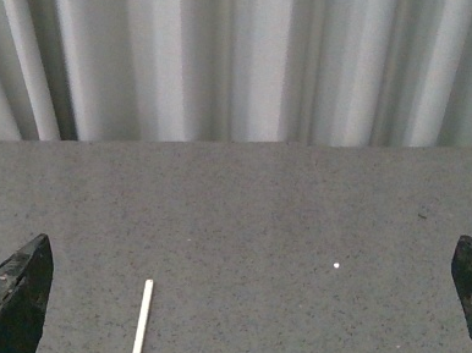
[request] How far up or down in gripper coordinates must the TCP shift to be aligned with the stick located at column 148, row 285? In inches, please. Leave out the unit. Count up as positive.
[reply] -11.1
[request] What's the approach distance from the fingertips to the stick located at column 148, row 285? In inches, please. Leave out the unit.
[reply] 10.0
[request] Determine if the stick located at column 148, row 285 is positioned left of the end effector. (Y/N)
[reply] Y.
